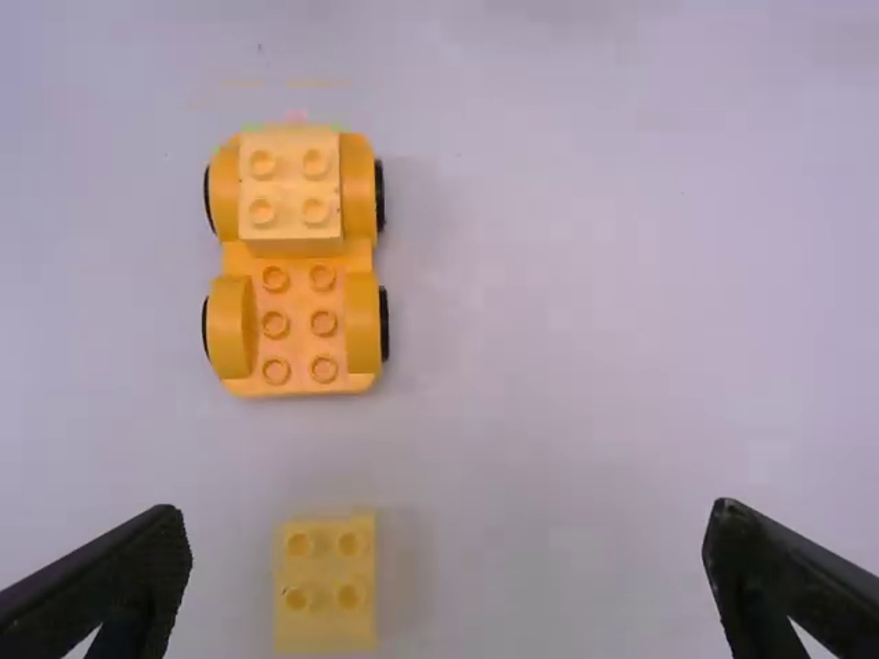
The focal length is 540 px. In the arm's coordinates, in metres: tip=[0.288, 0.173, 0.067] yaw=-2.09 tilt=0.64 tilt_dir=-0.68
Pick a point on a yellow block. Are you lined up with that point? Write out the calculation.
Yellow block: pixel (324, 555)
Where the gripper would land if it went straight down: (411, 481)
Error right in the picture ~ -0.029 m
Error up in the picture ~ -0.021 m
Picture right, in the arm's axes = (cos(yaw), sin(yaw)) = (cos(-2.09), sin(-2.09)) = (-0.496, -0.868)
Picture up, in the arm's axes = (-sin(yaw), cos(yaw)) = (0.868, -0.496)
Move = error right * picture right + error up * picture up = -0.029 * (-0.496, -0.868) + (-0.021) * (0.868, -0.496) = (-0.004, 0.036) m
New position = tip + move = (0.288, 0.173) + (-0.004, 0.036) = (0.284, 0.209) m
Distance to move = sqrt((-0.004)**2 + 0.036**2) = 0.036 m
Lined up (within 0.02 m)? 0.036 >= 0.02, so no
